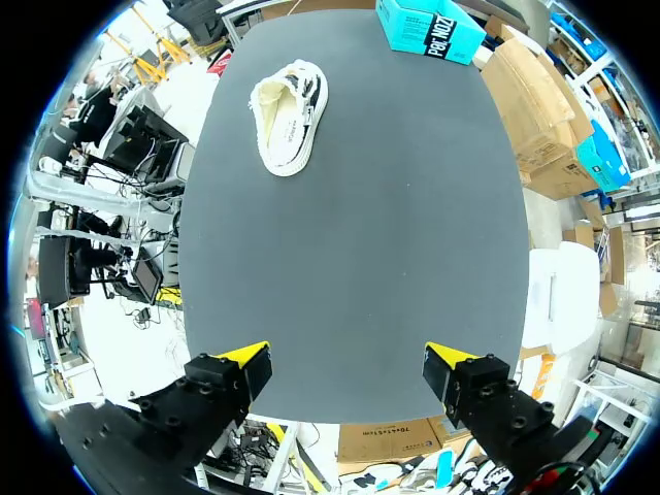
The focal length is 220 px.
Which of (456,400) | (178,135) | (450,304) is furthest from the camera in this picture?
(178,135)

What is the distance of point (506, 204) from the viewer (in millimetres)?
323

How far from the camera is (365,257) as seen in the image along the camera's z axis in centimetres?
32.6

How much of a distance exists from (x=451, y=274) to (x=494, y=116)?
40.6 cm

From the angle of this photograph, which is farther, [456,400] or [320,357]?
[320,357]

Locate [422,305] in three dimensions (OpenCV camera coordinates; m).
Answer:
(0.124, 0.068, 0.323)

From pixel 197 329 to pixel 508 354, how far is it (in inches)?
24.34

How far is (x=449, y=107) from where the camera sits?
32.8 centimetres

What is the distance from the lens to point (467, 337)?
32.0 cm

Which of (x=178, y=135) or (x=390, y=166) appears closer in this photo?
(x=390, y=166)

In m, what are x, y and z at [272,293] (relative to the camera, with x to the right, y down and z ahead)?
(-0.112, 0.049, 0.328)

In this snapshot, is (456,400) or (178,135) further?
(178,135)

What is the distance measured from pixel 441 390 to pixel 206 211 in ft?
1.378

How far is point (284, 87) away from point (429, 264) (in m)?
0.379

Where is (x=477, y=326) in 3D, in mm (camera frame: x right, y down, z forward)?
(238, 113, 320)

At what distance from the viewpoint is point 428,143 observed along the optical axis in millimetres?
327

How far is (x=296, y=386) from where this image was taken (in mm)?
325

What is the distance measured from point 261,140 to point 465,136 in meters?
0.379

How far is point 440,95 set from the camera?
1.080ft

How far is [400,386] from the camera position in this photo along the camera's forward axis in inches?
12.63

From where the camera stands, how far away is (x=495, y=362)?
6.4 centimetres

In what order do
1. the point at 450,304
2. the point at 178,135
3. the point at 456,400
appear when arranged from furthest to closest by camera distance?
the point at 178,135
the point at 450,304
the point at 456,400

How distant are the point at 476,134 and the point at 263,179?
429 mm
